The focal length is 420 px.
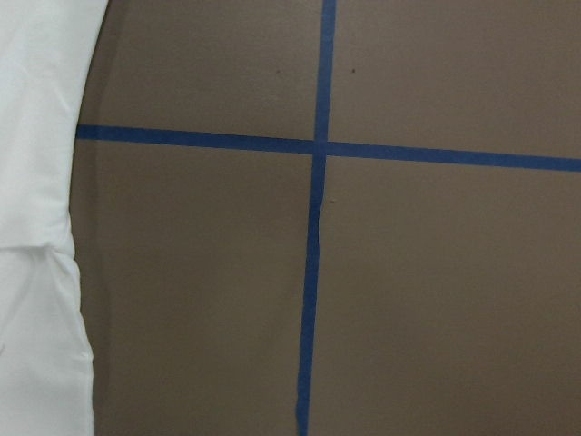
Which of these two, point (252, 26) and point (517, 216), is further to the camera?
point (517, 216)

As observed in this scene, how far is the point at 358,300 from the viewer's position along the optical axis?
30.6 centimetres

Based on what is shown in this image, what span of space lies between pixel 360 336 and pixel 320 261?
2.48 inches

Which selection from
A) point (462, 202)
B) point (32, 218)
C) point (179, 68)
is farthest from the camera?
point (462, 202)

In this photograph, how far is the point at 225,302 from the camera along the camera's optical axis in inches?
11.65

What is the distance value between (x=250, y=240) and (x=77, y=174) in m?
0.125

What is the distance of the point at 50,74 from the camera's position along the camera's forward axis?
27.6cm

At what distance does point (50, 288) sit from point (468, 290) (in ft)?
0.968

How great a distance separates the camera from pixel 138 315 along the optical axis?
0.951 ft

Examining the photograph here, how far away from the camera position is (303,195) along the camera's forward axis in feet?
0.987

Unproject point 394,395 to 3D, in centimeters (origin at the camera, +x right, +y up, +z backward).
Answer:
(7.6, -13.2, -30.9)

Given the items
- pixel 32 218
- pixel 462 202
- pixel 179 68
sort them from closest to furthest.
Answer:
1. pixel 32 218
2. pixel 179 68
3. pixel 462 202

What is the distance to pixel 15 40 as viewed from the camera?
10.78 inches

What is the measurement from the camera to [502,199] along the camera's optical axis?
12.46 inches

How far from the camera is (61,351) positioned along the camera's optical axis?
10.98 inches

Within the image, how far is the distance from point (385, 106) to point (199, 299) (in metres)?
0.192

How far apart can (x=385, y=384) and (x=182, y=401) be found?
146 mm

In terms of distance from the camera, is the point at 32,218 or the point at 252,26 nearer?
the point at 32,218

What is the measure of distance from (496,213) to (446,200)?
0.041 metres

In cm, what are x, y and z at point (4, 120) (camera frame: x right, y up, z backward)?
(-18.8, 6.3, -27.3)

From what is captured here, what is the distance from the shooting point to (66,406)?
0.282m

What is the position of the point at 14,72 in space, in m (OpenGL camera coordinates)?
(-0.182, 0.095, -0.273)

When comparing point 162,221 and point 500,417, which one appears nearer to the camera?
point 162,221
